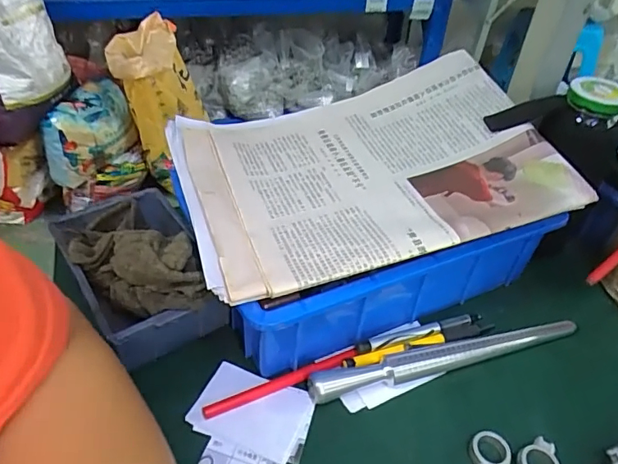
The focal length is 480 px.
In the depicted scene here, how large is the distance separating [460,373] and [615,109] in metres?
0.244

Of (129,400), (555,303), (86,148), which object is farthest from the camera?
(86,148)

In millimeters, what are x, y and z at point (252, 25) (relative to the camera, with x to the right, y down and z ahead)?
(-248, -900, 2104)

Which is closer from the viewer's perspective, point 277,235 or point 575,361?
point 277,235

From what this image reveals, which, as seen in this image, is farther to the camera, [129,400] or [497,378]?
[497,378]

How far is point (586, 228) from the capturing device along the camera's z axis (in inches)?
19.01

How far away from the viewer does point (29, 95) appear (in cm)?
154.8

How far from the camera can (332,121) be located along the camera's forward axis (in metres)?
0.449

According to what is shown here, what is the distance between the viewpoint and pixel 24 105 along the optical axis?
61.39 inches

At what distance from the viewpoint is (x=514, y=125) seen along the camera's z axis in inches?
15.80

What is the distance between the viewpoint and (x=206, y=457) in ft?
1.054

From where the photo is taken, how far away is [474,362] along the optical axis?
1.267 feet

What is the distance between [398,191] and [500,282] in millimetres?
147

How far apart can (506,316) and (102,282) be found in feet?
1.115

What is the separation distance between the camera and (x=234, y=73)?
2.086 meters

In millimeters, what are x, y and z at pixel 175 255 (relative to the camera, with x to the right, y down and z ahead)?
(-95, 17, 347)

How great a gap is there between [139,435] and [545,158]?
1.128ft

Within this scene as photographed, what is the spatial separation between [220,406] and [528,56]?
1.246 ft

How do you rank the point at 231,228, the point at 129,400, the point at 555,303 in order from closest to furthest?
the point at 129,400 < the point at 231,228 < the point at 555,303

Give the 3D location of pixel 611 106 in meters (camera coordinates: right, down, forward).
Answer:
(0.242, -0.100, 0.386)

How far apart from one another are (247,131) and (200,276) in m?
0.160

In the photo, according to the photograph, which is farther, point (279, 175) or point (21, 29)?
point (21, 29)

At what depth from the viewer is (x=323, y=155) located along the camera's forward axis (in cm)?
41.8
